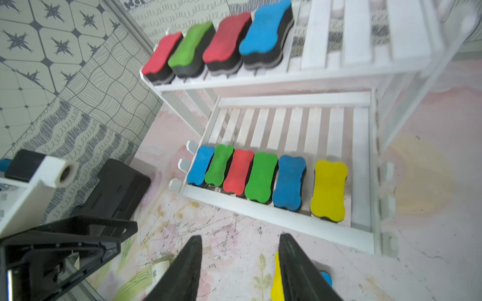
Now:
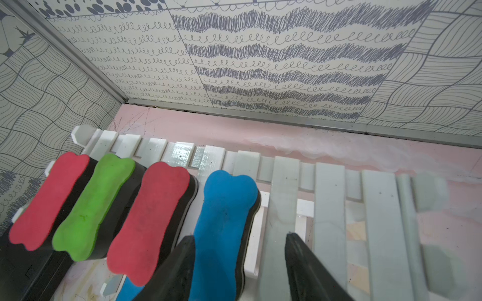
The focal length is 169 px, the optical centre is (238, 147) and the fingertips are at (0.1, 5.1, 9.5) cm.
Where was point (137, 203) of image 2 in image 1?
[217, 34]
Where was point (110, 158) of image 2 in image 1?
[193, 28]
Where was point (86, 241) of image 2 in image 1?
[188, 55]
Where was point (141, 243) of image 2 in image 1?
[222, 45]
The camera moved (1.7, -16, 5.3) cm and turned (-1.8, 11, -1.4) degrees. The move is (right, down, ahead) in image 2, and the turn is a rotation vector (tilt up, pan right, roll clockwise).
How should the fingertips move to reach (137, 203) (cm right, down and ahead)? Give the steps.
Same point in image 1: (217, 34)
Lens distortion: small
With the camera's turn undone = (217, 34) rotated by (1.8, -11, 1.4) degrees = (185, 20)
Disparity in y = 20 − 203 = -183 px
Pixels from centre = 20 − 147 = -127 px
Depth = (focal length × move down − pixels from centre × move ahead) / disparity = (169 × (-16) − (-127) × 5.3) / (-183) = (-2704 − (-673.1)) / (-183) = -2030.9 / (-183) = 11.1 cm
Right of the camera ≈ -6.7 cm
Down from the camera ≈ 3.5 cm
Offset = (right, down, depth) − fingertips = (-6.7, 3.5, 11.1) − (0.1, 5.1, 9.5) = (-6.8, -1.6, 1.6) cm
Between the fingers? no
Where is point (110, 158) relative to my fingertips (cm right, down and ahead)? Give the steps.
Same point in image 1: (193, 28)
Lens distortion: small
With the camera's turn undone = (193, 28) rotated by (1.8, -11, 1.4) degrees = (158, 9)
Disparity in y = 9 − 158 = -149 px
Pixels from centre = 9 − 147 = -138 px
Depth = (focal length × move down − pixels from centre × move ahead) / disparity = (169 × (-16) − (-138) × 5.3) / (-149) = (-2704 − (-731.4)) / (-149) = -1972.6 / (-149) = 13.2 cm
Right of the camera = (x − centre x) × depth / focal length = (110 − 238) × 13.2 / 169 = -10.0 cm
Down from the camera = (y − centre y) × depth / focal length = (158 − 147) × 13.2 / 169 = 0.9 cm
Offset = (right, down, depth) − fingertips = (-10.0, 0.9, 13.2) − (0.1, 5.1, 9.5) = (-10.1, -4.2, 3.7) cm
Between the fingers? no
